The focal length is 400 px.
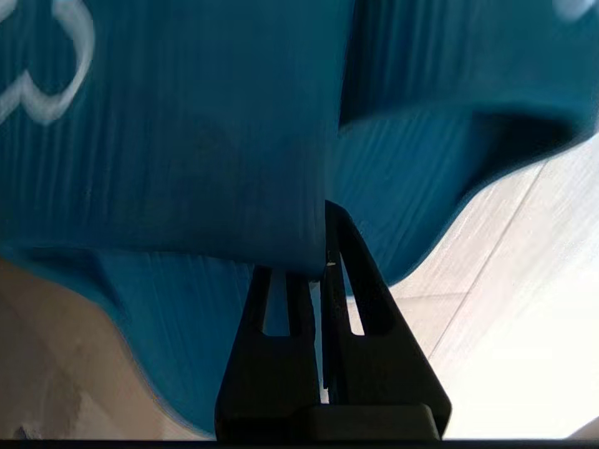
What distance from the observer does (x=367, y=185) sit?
0.682 feet

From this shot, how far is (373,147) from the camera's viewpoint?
19.2cm

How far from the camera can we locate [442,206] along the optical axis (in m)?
0.224

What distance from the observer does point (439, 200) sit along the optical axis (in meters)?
0.221

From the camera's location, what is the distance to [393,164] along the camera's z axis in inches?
7.92

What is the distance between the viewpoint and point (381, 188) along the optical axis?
211 millimetres

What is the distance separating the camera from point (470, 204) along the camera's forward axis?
246 mm

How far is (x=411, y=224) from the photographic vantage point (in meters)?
0.230
